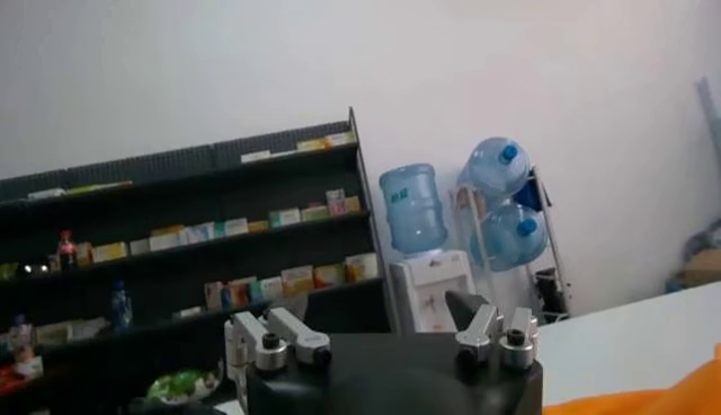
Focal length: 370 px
Input: Tell me how far into the scene the point at (496,49) sits, measured from the camera.
Options: 7.0ft | 15.0ft | 32.1ft | 68.8ft
Output: 7.0ft
Input: From where this photo was taken, how far away is the point at (38,310)?
Options: 5.8ft | 1.7ft | 0.9ft | 3.2ft
Output: 5.8ft
Input: Estimate the distance that separates the point at (121,358) and the point at (201,398).
Options: 1.7ft | 0.9ft
Output: 1.7ft
Input: Depth estimate for the point at (395,140), please.
Options: 3.5ft | 6.7ft
Output: 6.7ft
Input: Estimate the distance from the camera to the point at (563,124).
Options: 3.9ft | 7.0ft
Output: 7.0ft
